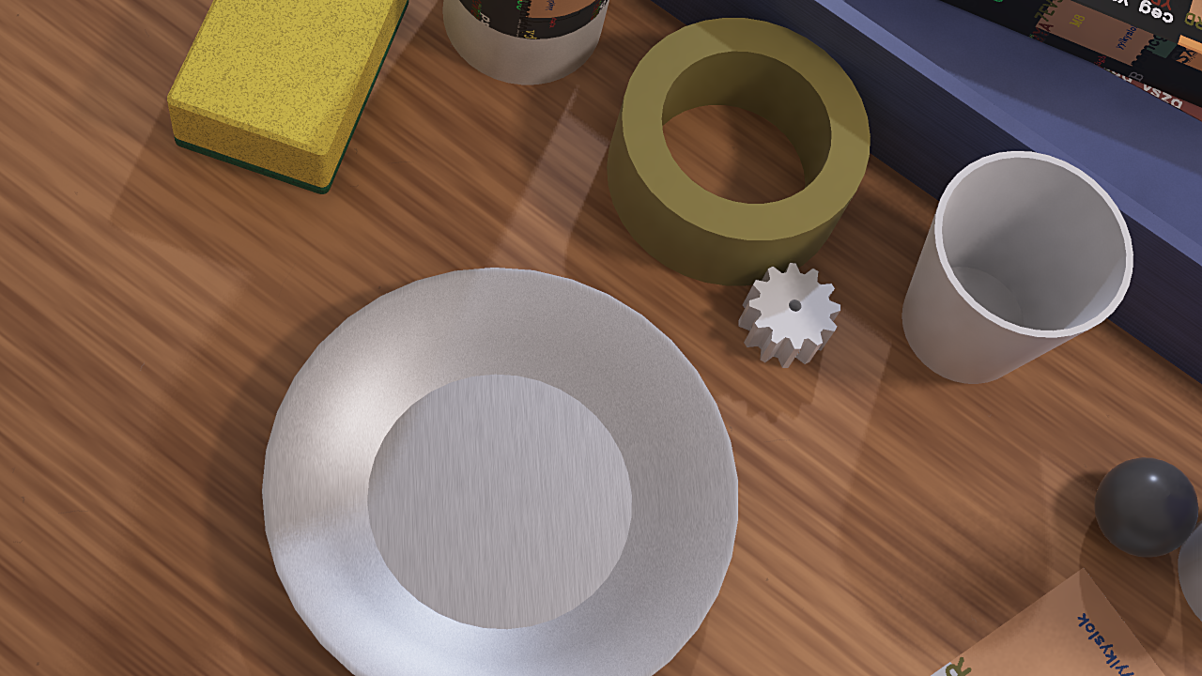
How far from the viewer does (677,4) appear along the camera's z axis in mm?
820

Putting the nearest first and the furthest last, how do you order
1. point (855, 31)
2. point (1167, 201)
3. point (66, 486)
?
point (66, 486) < point (855, 31) < point (1167, 201)

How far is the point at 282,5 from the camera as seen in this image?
756 millimetres

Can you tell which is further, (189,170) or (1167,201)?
(1167,201)

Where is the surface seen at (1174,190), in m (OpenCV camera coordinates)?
(0.275, -0.071, 0.827)

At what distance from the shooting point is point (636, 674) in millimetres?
684

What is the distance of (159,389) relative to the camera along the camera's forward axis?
28.54 inches

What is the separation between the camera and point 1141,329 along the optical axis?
0.79m

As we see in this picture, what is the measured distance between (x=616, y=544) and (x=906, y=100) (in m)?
0.24

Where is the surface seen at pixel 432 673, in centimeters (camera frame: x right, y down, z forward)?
(-6.6, 13.2, 68.0)

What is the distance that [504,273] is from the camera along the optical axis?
29.19 inches

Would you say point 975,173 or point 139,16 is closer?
point 975,173

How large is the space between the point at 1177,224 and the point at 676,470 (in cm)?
28.1

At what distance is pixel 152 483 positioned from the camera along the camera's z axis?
2.328ft

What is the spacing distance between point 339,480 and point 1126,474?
0.33 m

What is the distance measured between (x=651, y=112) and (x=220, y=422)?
227 millimetres

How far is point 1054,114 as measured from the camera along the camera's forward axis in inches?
32.84

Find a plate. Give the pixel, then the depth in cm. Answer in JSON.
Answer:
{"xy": [500, 483], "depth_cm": 72.5}
